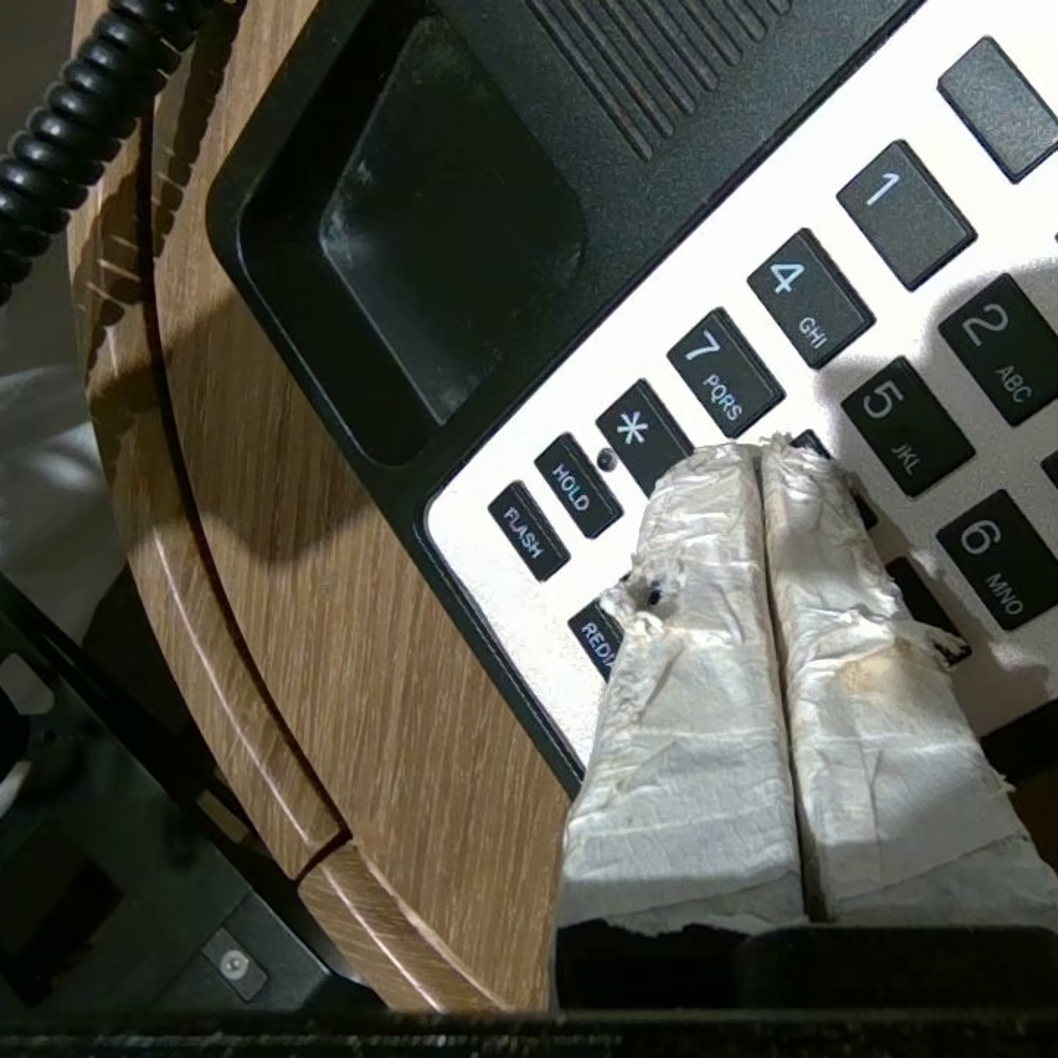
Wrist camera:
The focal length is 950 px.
Measured end to end, the keys is approximately 0.015 metres.
